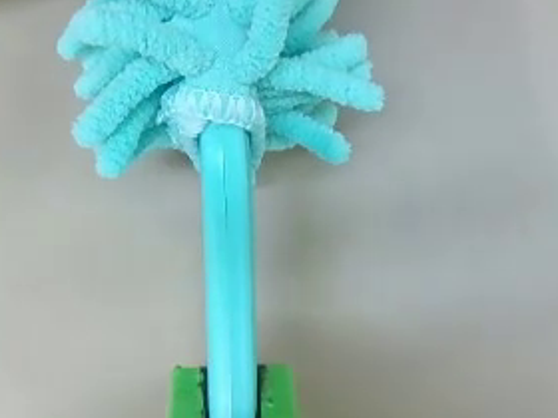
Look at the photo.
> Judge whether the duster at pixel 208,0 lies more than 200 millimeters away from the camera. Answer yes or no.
no
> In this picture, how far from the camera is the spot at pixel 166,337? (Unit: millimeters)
It's about 234 millimeters away.
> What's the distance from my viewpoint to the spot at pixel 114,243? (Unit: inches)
Its depth is about 9.3 inches.
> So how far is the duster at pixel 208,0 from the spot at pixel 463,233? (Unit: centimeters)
My estimate is 12.6 centimeters.
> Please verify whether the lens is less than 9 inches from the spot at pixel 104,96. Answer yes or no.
yes
